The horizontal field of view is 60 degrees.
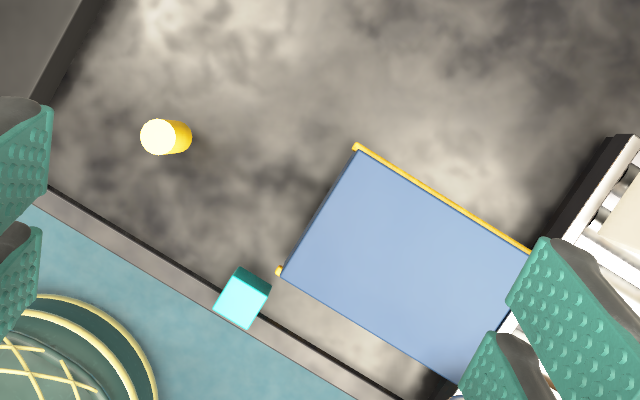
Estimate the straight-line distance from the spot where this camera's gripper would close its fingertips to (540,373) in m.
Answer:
0.068

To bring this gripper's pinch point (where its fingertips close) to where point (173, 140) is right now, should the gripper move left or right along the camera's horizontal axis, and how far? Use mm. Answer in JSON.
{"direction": "left", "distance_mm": 105}

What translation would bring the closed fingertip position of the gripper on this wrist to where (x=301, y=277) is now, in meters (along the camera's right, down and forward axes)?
(-0.006, 0.046, 0.305)

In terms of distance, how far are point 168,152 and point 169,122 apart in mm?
23

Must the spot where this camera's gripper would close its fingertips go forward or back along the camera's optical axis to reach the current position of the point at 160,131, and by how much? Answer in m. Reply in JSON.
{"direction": "forward", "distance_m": 0.295}

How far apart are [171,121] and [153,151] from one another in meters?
0.030

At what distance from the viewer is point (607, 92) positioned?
0.466m

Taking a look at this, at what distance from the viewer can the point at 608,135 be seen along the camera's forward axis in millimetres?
470

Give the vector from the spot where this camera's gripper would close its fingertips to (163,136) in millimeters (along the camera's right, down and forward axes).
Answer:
(-113, -65, 295)

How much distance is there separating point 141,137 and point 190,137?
52 mm

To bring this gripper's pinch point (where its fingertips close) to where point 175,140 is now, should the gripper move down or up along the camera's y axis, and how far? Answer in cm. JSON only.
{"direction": "up", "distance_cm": 6.2}

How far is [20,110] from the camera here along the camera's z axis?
10.6 centimetres

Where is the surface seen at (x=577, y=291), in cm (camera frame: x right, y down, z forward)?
(5.4, 1.9, 11.6)

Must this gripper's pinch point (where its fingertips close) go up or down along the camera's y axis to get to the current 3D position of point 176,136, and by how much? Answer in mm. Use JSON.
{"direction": "up", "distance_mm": 65}

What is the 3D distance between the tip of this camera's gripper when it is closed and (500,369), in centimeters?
5.8

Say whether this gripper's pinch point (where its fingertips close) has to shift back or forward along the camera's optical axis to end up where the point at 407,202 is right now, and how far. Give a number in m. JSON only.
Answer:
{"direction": "forward", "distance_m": 0.296}

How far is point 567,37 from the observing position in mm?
462

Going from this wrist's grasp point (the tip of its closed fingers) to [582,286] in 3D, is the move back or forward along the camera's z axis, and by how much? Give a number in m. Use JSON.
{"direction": "back", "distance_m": 0.020}

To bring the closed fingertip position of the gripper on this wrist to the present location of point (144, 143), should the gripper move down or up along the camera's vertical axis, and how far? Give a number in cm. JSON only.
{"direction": "up", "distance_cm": 6.0}

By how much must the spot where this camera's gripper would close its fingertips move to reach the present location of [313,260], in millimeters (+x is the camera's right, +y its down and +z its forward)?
(3, 32, 303)
